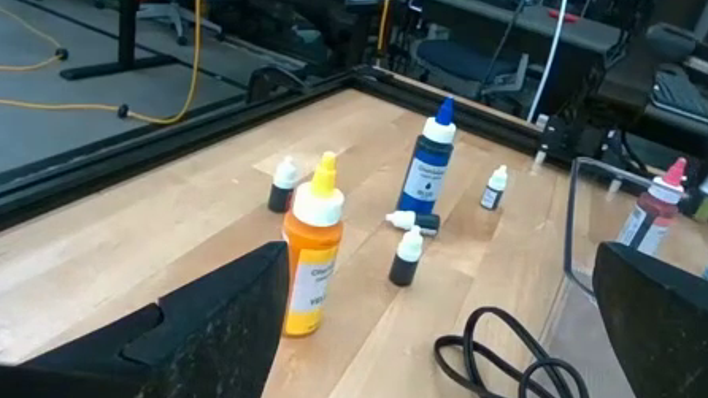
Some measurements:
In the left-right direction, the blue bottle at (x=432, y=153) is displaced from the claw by 3.2cm to the right.
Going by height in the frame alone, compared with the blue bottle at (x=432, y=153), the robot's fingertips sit lower.
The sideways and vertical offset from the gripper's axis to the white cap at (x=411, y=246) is 1.1cm to the right and 13.1cm down.
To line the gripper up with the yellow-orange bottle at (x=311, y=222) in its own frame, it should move 5.1cm to the left and 6.9cm down.
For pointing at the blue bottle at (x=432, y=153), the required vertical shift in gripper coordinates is down.
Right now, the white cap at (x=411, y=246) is 29.0cm from the gripper tips.
